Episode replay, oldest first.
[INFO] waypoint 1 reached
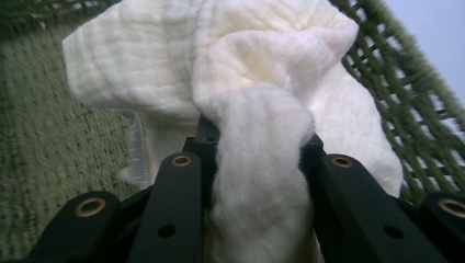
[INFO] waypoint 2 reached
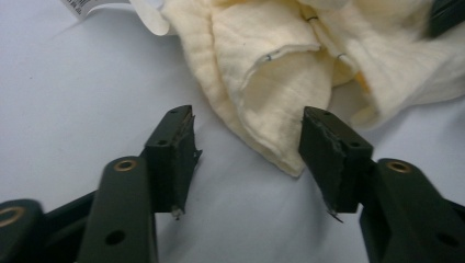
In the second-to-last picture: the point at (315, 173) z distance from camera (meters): 0.082
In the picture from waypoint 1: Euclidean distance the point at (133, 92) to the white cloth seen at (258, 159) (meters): 0.069
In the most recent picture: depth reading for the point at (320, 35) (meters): 0.106
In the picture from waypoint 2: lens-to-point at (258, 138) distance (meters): 0.095
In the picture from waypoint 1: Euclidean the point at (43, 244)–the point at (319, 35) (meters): 0.115
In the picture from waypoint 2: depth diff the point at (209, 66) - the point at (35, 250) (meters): 0.050
